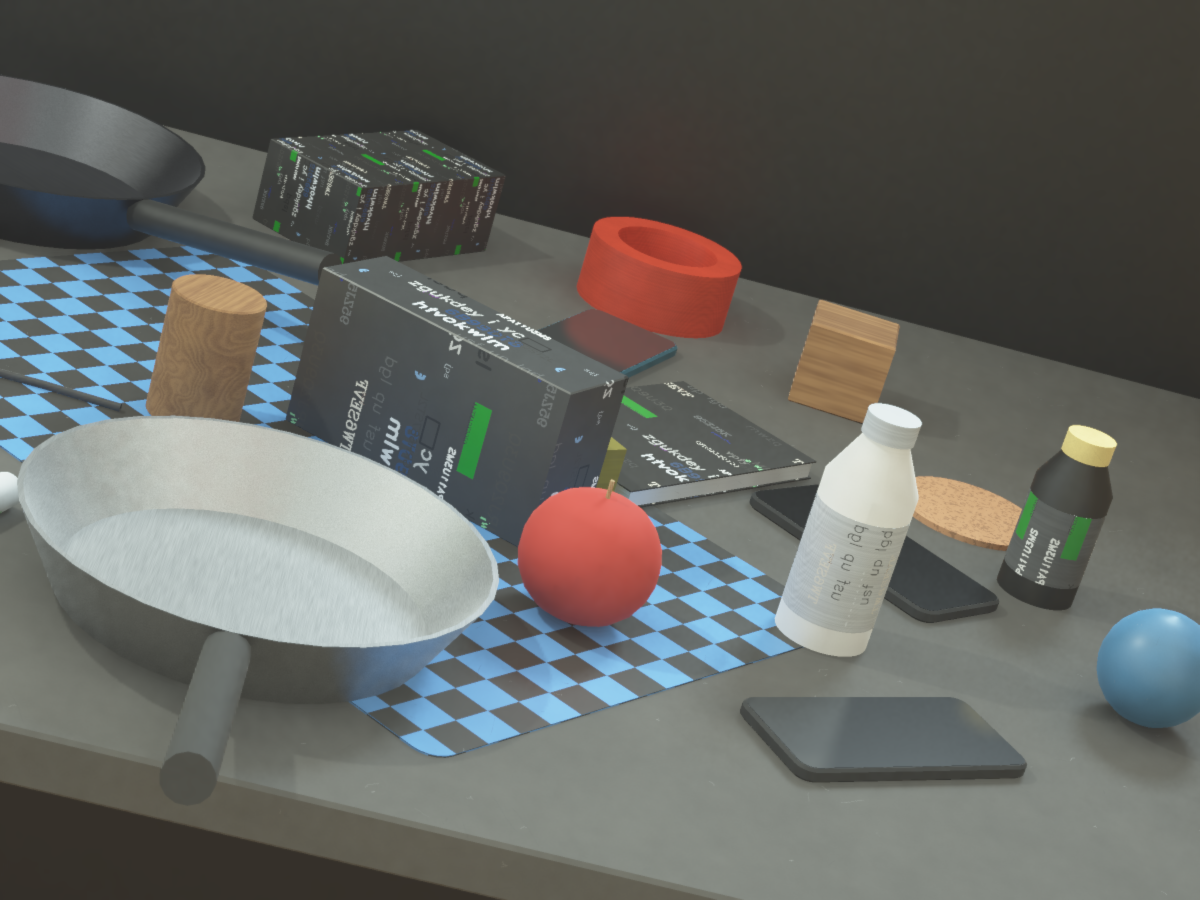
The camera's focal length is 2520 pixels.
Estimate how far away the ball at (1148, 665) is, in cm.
140.0
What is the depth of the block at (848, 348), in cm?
181.7
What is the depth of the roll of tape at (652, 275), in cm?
182.4
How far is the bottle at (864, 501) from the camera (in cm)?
138.8
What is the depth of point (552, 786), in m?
1.173
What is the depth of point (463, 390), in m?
1.404
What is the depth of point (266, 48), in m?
1.919
